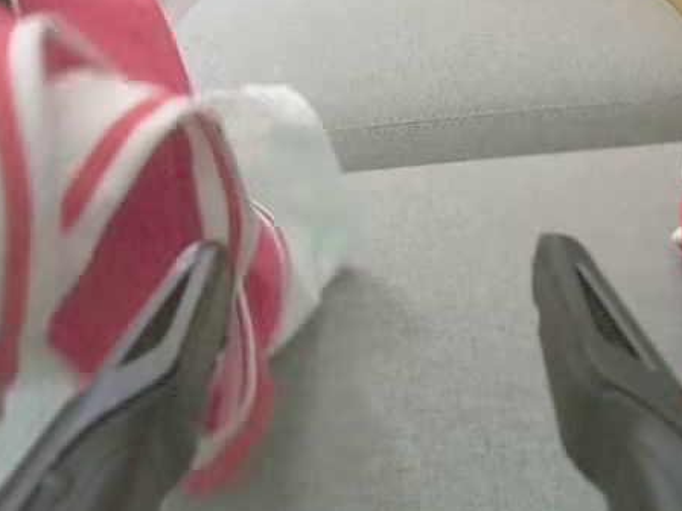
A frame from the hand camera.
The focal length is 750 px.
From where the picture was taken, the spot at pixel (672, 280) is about 30 centimetres away.
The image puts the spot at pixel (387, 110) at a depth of 58 centimetres.
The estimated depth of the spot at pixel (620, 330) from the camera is 9 centimetres.
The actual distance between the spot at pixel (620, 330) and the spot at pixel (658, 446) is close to 2 centimetres.
